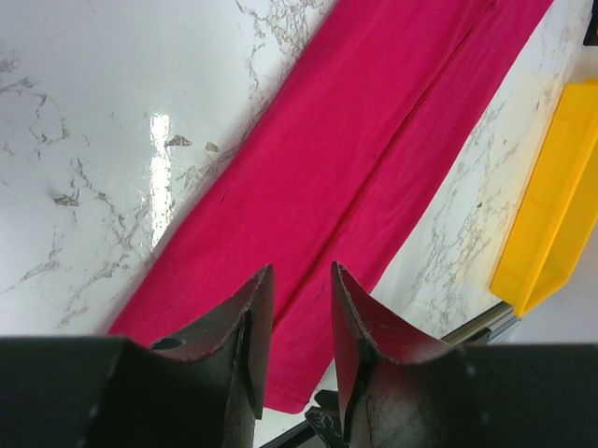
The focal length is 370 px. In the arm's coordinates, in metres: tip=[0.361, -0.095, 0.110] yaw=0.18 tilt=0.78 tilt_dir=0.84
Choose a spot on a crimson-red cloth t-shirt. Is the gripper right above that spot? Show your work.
Crimson-red cloth t-shirt: at (374, 149)
Going straight down, the gripper lands at: (202, 204)
Error right in the image ≈ 0.147 m
Error up in the image ≈ 0.012 m
Image right, in the arm's axes = (cos(yaw), sin(yaw)) = (cos(0.18), sin(0.18)) = (0.984, 0.179)
Image up, in the arm's axes = (-sin(yaw), cos(yaw)) = (-0.179, 0.984)
Move = error right × image right + error up × image up = 0.147 × (0.984, 0.179) + 0.012 × (-0.179, 0.984) = (0.142, 0.038) m
New position = tip + move = (0.361, -0.095) + (0.142, 0.038) = (0.503, -0.057) m
Length of the move = √(0.142² + 0.038²) = 0.147 m
Lined up (within 0.02 m)? 0.147 ≥ 0.02, so no
